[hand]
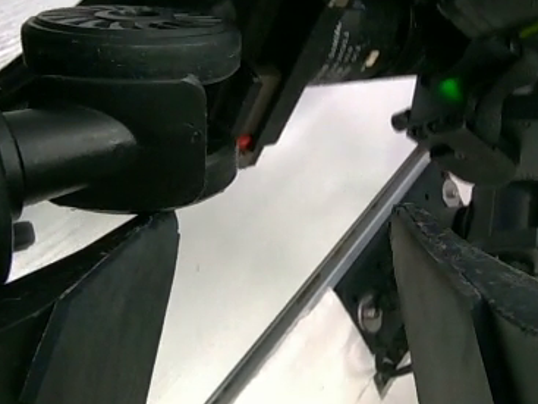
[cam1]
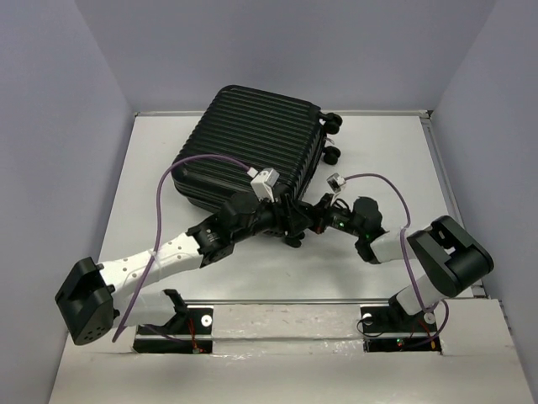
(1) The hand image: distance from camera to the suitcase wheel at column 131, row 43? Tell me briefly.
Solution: I'd say 4.7 in.
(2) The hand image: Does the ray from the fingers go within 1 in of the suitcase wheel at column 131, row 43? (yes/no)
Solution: no
